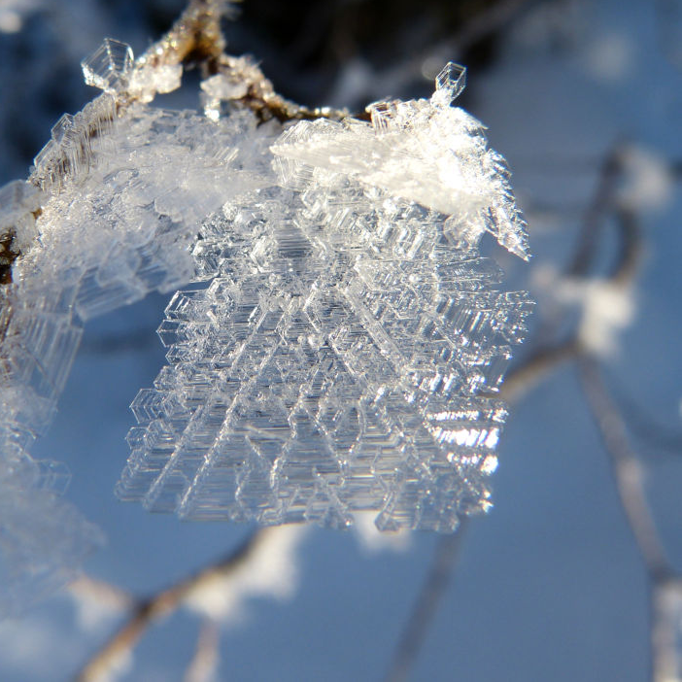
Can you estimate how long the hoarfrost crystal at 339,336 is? Around 2.7 cm
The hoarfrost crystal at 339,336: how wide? Around 1.9 cm
